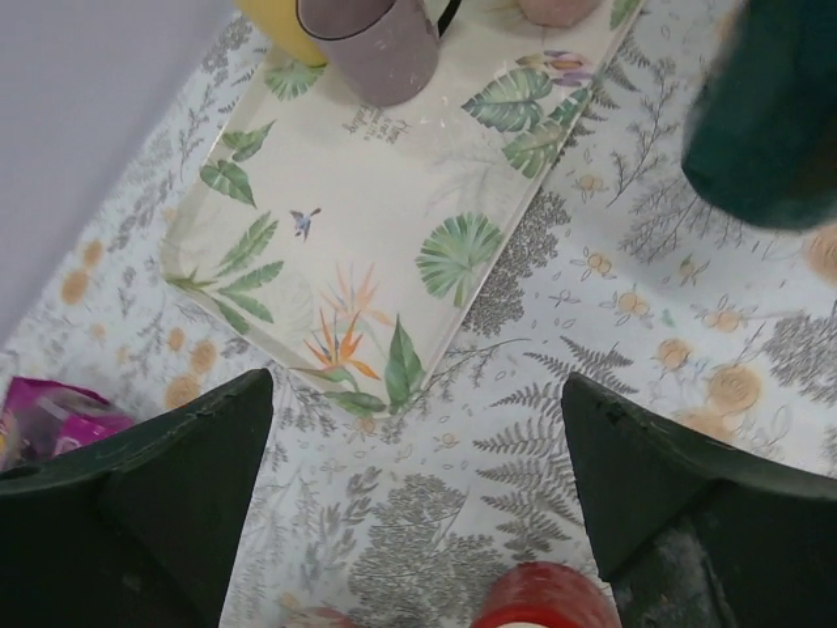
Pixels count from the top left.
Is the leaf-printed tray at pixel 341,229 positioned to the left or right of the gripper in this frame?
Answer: left
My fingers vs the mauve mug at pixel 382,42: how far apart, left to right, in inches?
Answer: 1.1 inches to the left
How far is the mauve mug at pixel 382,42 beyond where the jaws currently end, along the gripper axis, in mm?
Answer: 304 millimetres
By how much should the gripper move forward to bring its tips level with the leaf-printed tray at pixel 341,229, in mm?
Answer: 252 millimetres
